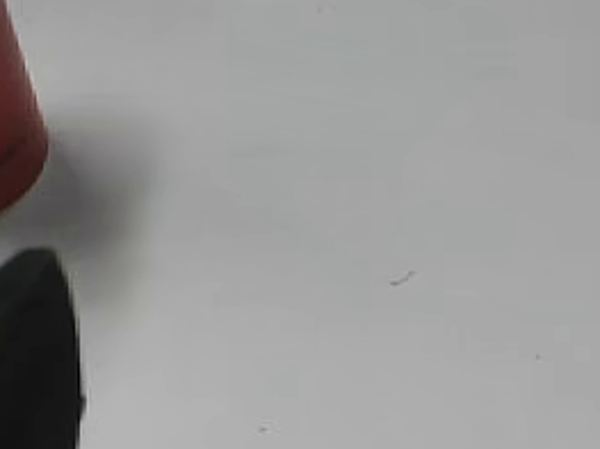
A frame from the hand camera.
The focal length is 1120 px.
**Question:** What depth would a depth sensor at the camera report for the point at (247,147)?
**Answer:** approximately 394 mm

**Question:** Estimate depth: the point at (432,402).
**Answer:** approximately 344 mm

**Question:** In this picture, how far from the camera is the point at (473,94)?
**Answer:** approximately 405 mm

**Question:** How far off is the point at (434,438) from whoever took this picture?
**Answer:** approximately 339 mm

**Question:** Estimate the camera's range to the point at (473,245).
**Answer:** approximately 372 mm

**Question:** What's the depth to the point at (468,388)?
**Answer:** approximately 346 mm

